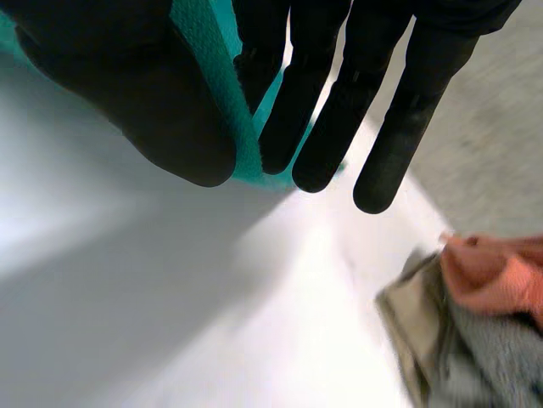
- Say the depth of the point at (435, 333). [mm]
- 270 millimetres
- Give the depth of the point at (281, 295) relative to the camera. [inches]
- 9.1 inches
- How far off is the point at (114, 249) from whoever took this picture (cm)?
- 17.3 centimetres
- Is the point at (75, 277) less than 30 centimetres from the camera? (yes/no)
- yes
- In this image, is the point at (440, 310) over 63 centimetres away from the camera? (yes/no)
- no
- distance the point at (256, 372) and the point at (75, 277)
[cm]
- 10.7 centimetres
